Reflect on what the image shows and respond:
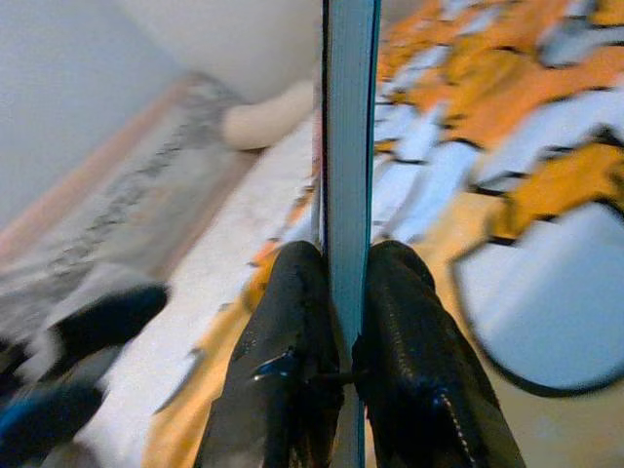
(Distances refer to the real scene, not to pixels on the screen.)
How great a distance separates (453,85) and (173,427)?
580mm

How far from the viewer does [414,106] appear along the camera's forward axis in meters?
0.600

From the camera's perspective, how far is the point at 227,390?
62 millimetres

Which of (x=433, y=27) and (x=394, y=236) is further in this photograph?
(x=433, y=27)

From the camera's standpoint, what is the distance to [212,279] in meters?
0.858

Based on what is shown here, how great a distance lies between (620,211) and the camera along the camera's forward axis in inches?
8.67

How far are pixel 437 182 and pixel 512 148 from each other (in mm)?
77

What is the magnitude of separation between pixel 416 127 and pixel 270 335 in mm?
503

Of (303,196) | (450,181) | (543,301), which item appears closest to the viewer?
(543,301)

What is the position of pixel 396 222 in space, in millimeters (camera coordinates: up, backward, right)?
(10, -402, 87)

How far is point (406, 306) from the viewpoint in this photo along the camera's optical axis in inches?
2.73

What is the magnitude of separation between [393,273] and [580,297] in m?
0.181

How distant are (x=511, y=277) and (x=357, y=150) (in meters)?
0.211

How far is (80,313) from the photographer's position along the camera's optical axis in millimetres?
222

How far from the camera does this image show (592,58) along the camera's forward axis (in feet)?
1.113

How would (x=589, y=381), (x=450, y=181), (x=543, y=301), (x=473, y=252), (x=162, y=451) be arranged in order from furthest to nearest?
(x=162, y=451) → (x=450, y=181) → (x=473, y=252) → (x=543, y=301) → (x=589, y=381)

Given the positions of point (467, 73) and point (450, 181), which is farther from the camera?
point (467, 73)

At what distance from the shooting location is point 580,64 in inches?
13.63

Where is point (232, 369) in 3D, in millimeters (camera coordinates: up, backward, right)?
(-22, -64, -13)

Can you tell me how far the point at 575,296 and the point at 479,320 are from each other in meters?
0.055

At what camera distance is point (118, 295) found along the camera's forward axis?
235 millimetres

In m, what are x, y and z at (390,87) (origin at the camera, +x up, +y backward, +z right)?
(0.290, -0.781, 0.158)

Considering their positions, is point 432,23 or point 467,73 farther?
point 432,23
